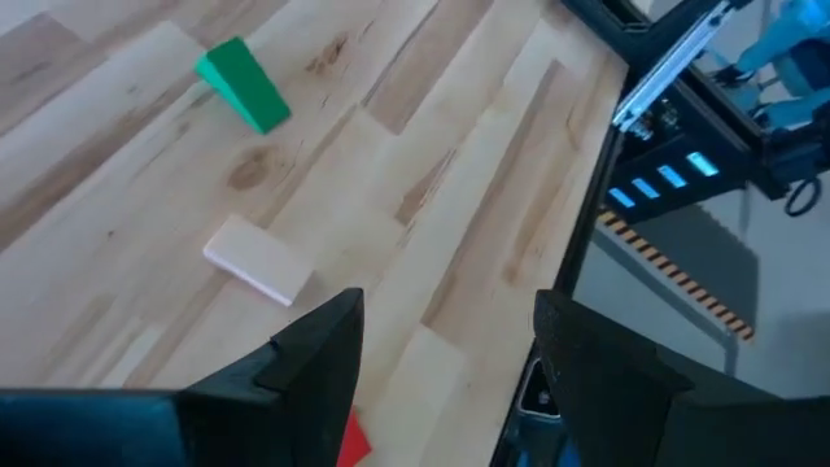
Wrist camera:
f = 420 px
Taking max over x of the image's centre point and the green block seen at (x=228, y=69), which would be picked, the centre or the object?
The centre.
In a horizontally flipped, selfie-style version of this photo, is the plain wood block seen at (x=243, y=251) on the right or left?
Right.
